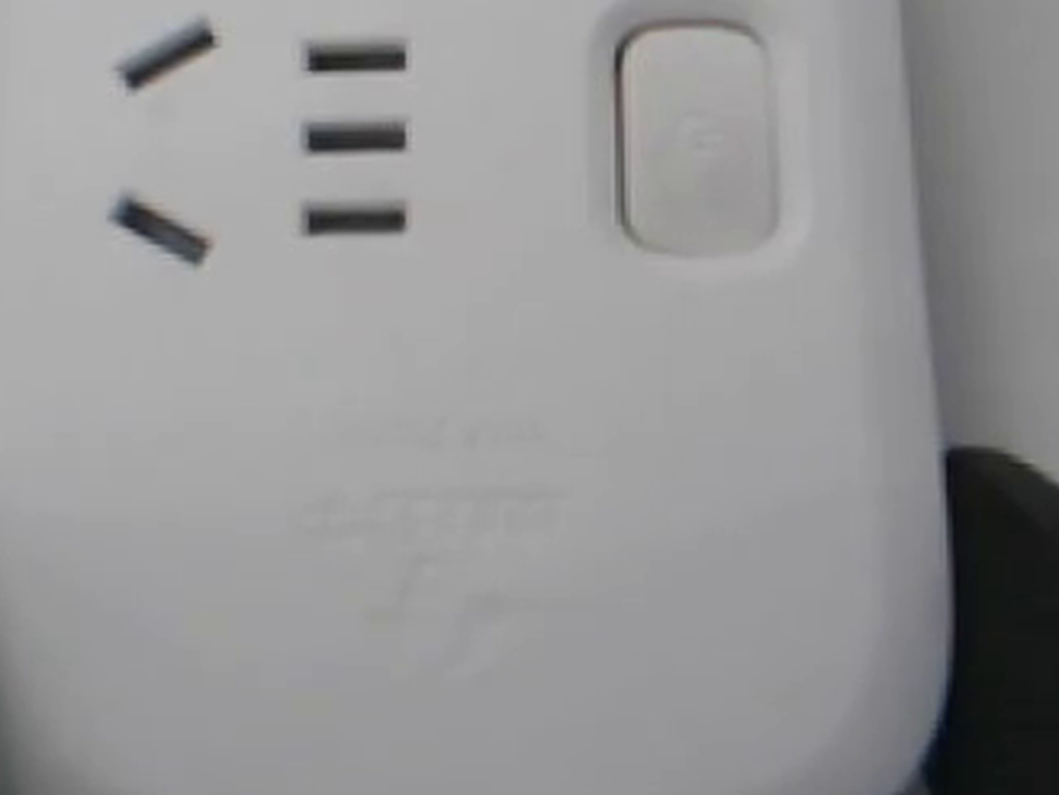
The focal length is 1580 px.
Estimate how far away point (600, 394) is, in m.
0.104
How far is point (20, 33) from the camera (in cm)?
11.3
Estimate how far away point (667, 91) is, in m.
0.110
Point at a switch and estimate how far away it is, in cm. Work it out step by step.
Location: (700, 136)
Opposite edges: (696, 20), (696, 255)
Size in the image = 255 - 20 = 235 px
Real size ≈ 1.7 cm
Distance = focal length × real size / size in the image = 1580 × 1.7 / 235 = 11.4 cm
